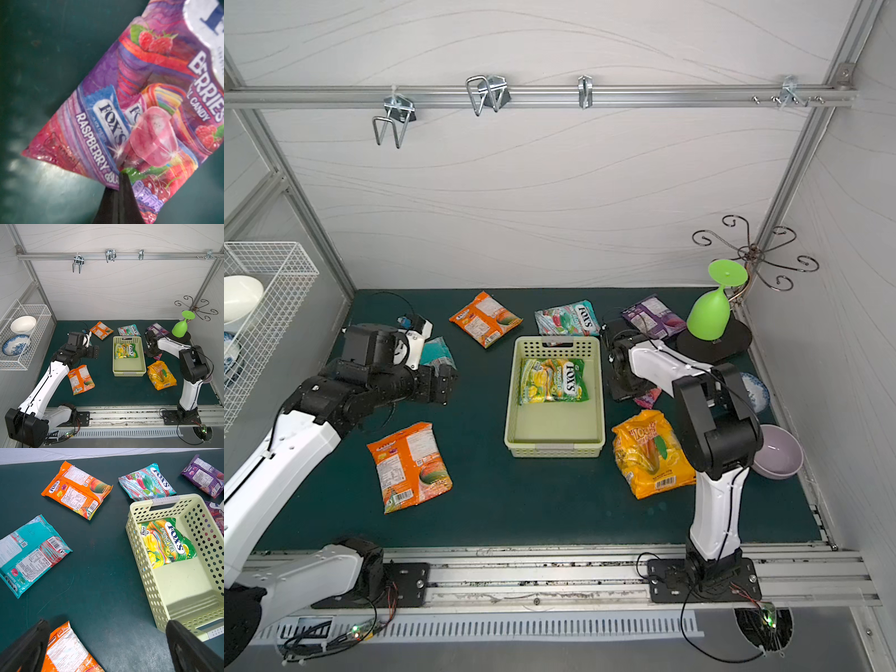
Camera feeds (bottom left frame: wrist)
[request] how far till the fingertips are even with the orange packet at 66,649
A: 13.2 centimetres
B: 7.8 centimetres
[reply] B: 7.8 centimetres
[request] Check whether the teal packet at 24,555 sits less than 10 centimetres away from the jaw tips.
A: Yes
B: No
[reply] B: No
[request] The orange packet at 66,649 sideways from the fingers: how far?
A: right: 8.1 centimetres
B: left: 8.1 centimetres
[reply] B: left: 8.1 centimetres
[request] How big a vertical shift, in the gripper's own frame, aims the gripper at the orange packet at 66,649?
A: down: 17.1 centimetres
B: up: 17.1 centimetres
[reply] A: down: 17.1 centimetres
